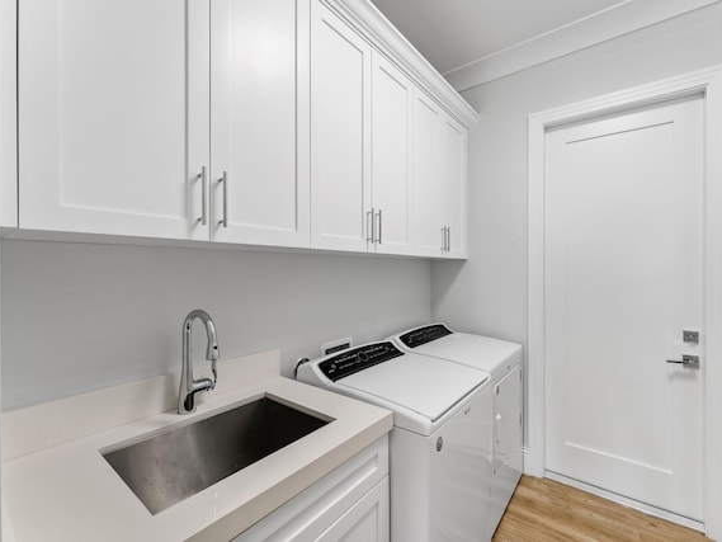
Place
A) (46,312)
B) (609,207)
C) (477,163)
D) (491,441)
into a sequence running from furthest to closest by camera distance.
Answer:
1. (477,163)
2. (609,207)
3. (491,441)
4. (46,312)

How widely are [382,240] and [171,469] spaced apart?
112cm

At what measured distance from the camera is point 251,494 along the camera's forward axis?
76cm

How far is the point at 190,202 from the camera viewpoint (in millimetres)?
932

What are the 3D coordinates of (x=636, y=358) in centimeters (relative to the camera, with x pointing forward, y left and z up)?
(185, -152, -48)

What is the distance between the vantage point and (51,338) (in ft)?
3.29

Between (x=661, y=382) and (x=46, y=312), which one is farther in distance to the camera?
(x=661, y=382)

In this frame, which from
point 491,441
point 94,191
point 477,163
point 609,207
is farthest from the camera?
point 477,163

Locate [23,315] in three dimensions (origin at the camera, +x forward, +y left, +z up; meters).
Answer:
(0.96, 0.87, -0.11)

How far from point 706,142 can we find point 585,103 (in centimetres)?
61

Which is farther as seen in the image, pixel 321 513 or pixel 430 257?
pixel 430 257

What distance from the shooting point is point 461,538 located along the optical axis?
4.31 ft

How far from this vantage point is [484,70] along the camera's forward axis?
2.30 metres

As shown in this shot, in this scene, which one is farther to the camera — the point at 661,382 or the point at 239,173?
the point at 661,382

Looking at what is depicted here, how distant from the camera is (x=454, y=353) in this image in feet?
6.13

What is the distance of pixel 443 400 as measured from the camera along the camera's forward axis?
126 cm

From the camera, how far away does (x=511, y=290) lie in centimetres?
222

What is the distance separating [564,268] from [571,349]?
1.61ft

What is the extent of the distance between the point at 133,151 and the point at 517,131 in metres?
2.13

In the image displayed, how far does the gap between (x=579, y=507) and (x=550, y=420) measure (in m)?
0.45

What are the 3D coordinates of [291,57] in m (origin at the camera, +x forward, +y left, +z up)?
(1.16, 0.22, 0.70)

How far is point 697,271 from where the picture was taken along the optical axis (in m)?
1.68

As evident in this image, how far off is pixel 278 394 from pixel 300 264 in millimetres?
587
